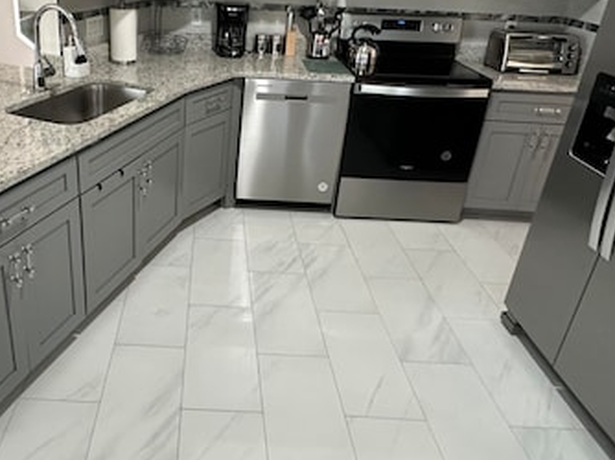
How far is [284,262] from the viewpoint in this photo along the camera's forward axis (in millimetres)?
2806

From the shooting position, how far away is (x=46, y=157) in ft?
4.82

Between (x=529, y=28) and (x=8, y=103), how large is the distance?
3.27m

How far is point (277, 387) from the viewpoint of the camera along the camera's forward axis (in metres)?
2.06

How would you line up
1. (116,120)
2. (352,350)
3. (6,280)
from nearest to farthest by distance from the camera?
(6,280), (116,120), (352,350)

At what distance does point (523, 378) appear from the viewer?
2.37m

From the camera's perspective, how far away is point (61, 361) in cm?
195

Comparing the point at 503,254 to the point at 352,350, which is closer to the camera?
the point at 352,350

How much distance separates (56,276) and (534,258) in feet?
6.33

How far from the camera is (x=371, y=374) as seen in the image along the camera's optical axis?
7.28ft

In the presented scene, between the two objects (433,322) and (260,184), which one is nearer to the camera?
(433,322)

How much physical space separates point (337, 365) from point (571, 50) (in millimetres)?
2527

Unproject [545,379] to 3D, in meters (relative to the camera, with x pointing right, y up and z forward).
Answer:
(0.91, -0.57, 2.39)

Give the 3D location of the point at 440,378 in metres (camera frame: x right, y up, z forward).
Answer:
(0.49, -0.57, 2.28)

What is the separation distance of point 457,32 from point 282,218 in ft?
5.49

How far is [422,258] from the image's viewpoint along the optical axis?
10.0 feet

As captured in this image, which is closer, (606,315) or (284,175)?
(606,315)

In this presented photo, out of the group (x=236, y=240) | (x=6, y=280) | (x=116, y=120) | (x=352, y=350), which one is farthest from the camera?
(x=236, y=240)

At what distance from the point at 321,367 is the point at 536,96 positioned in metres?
2.04

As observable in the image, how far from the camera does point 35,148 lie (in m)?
1.51

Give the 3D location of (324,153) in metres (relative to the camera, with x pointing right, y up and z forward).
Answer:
(0.08, 0.47, 3.11)

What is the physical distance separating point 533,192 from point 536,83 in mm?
674

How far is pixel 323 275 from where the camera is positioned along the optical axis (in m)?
2.76
